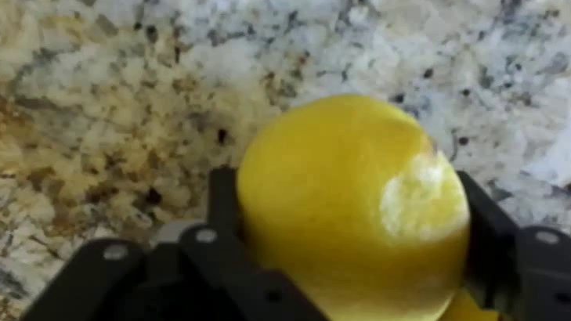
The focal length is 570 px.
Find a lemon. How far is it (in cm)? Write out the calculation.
Position in the image: (352, 195)
Edge pixels: (260, 130), (458, 287)
Span in the image = √((458 - 260)² + (287 - 130)²) = 253 px
Physical span ≈ 6.2 cm
Depth = focal length × physical span / span in the image = 570 × 6.2 / 253 = 14.0 cm
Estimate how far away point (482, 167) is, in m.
0.180
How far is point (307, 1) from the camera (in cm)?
16.3
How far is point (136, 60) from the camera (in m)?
0.171
